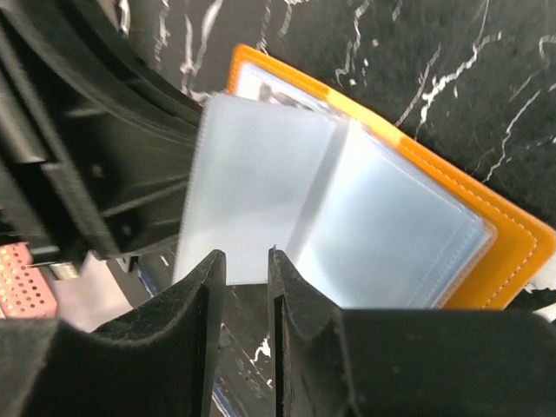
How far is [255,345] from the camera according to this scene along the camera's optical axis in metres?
0.243

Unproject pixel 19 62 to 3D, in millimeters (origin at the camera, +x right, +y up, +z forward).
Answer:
(-75, 43, 106)

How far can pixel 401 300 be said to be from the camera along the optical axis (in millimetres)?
139

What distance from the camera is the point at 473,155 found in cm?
12.9

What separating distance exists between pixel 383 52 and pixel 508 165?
6.0cm

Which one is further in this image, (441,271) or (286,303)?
(441,271)

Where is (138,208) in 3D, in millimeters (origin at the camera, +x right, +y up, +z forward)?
(-59, 0, 155)

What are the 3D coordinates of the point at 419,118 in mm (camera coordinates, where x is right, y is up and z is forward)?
(51, 33, 139)

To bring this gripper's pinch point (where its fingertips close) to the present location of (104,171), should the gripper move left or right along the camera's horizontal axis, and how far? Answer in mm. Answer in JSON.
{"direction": "left", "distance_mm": 53}

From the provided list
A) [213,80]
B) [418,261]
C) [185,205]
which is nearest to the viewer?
[418,261]

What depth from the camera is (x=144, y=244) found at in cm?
15.8

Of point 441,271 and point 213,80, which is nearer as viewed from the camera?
point 441,271

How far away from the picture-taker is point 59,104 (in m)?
0.120

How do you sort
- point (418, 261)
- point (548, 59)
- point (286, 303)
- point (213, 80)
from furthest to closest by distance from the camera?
point (213, 80)
point (418, 261)
point (548, 59)
point (286, 303)

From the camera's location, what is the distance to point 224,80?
0.209 m

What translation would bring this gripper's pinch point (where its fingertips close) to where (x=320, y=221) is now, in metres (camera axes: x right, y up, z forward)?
(0.031, 0.014, 0.014)

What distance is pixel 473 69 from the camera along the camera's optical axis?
0.406 ft

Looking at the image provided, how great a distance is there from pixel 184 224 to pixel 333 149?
0.068m

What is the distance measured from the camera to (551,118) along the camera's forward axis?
112 mm

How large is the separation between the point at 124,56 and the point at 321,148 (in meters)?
0.084

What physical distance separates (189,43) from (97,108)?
0.118 m

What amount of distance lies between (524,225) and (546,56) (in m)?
0.050

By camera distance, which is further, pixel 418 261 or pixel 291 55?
pixel 291 55

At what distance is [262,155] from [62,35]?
76 mm

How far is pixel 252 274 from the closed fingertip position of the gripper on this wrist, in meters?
0.028

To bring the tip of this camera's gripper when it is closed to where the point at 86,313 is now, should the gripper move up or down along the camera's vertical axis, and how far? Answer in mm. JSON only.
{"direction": "down", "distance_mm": 133}

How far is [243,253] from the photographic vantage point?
0.169 metres
